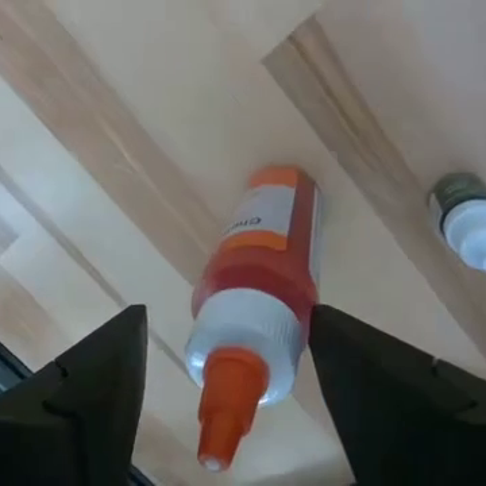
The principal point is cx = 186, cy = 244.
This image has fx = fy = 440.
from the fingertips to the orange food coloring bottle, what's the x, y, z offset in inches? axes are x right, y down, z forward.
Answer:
0.2, -0.3, -0.4
